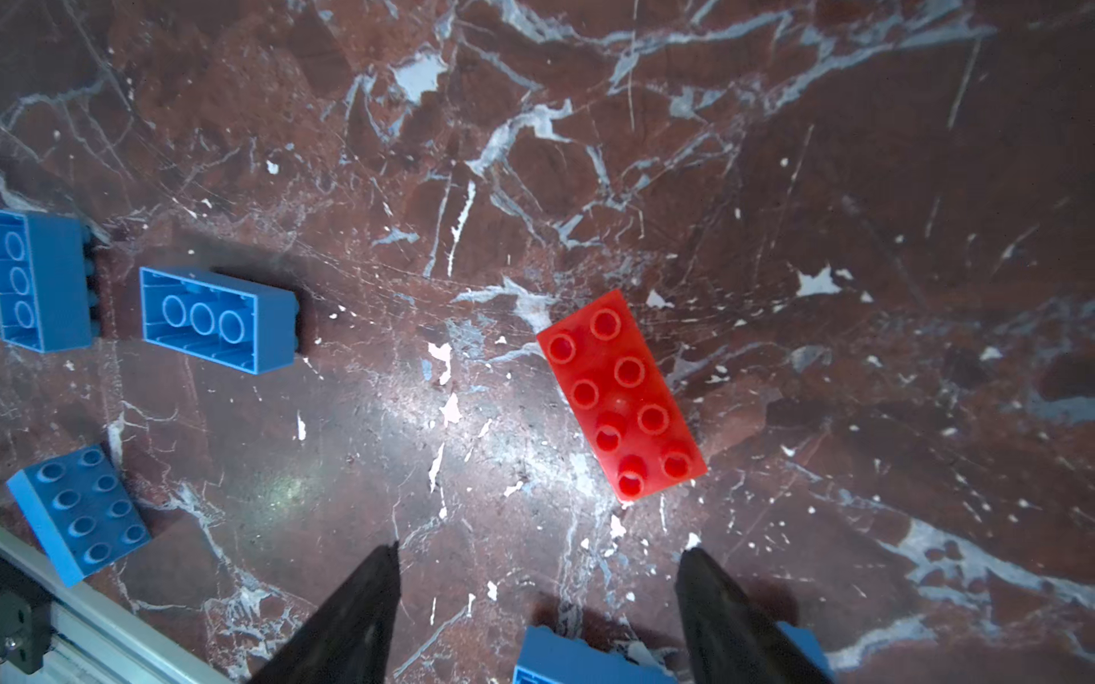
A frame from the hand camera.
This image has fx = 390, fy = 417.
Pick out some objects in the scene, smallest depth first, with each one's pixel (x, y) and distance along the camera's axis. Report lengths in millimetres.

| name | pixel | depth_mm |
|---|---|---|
| red toy brick | [612, 382] | 128 |
| blue toy brick | [248, 326] | 161 |

